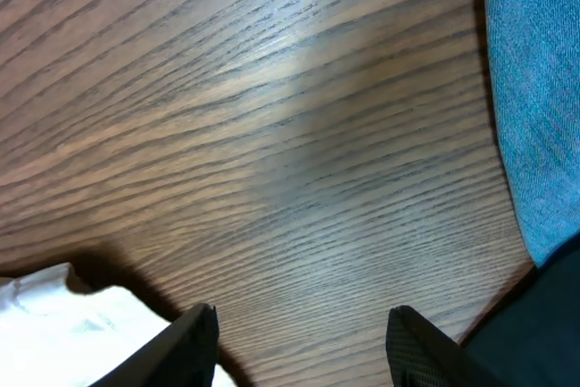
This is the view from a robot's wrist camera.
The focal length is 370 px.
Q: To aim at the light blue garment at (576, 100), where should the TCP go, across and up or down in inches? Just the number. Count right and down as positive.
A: (4.1, -1.7)
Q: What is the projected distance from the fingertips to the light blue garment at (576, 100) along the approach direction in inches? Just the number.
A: 2.7
